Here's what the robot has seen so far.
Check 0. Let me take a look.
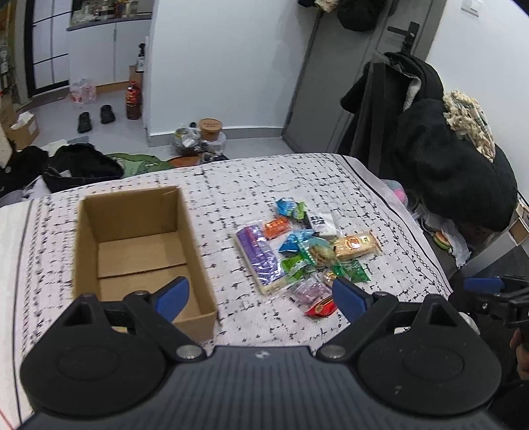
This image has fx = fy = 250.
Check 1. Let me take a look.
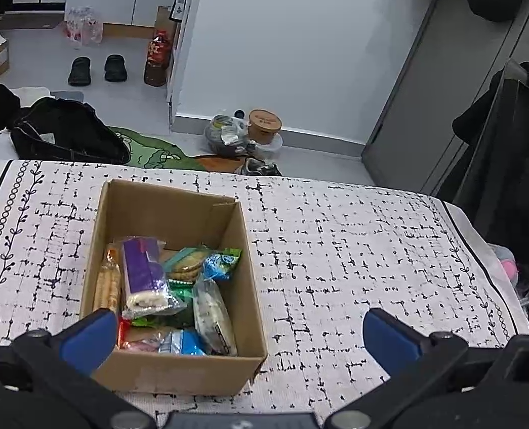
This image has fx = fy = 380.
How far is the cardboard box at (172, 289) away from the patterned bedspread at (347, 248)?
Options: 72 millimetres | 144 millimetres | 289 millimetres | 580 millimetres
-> 289 millimetres
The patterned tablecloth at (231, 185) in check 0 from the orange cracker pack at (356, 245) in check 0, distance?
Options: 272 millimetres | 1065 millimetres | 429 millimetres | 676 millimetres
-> 272 millimetres
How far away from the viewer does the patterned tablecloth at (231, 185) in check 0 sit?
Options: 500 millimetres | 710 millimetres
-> 500 millimetres
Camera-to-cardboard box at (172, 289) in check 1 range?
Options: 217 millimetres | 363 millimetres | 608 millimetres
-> 363 millimetres
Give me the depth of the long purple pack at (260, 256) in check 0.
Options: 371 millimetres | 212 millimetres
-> 371 millimetres
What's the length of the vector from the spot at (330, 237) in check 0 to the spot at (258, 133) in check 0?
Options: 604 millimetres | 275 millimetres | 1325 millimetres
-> 1325 millimetres
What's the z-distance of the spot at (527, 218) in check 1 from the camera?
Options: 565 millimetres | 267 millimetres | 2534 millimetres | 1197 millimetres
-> 565 millimetres
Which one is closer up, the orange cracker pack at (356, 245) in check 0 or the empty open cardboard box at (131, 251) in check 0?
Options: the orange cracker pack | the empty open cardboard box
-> the empty open cardboard box
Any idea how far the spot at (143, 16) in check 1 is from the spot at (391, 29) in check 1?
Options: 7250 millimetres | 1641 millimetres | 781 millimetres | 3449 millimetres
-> 1641 millimetres
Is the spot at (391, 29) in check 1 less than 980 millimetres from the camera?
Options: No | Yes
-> No
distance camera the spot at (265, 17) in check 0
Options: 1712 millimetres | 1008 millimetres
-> 1008 millimetres
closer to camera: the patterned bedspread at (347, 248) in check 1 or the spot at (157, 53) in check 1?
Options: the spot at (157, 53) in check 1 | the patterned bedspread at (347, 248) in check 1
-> the patterned bedspread at (347, 248) in check 1
